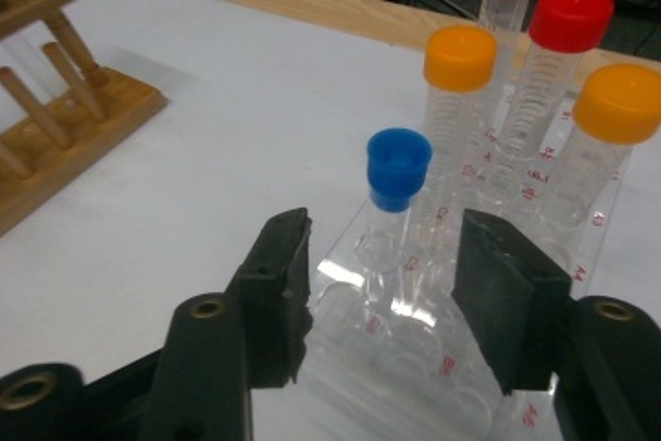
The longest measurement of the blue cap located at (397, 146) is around 2.2 centimeters.
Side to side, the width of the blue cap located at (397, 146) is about 1.4 centimeters.
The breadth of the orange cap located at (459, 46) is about 2.0 centimeters.
